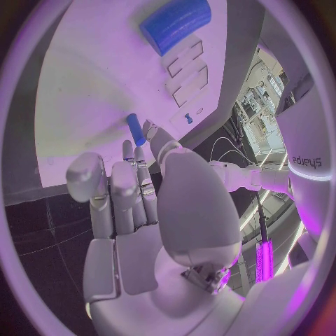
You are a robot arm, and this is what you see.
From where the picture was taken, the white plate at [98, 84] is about 7.3 cm away.
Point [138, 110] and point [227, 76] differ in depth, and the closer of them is point [138, 110].
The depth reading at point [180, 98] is 14.1 cm.
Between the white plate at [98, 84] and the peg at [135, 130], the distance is 6.8 cm.
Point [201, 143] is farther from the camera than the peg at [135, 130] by 58.8 cm.
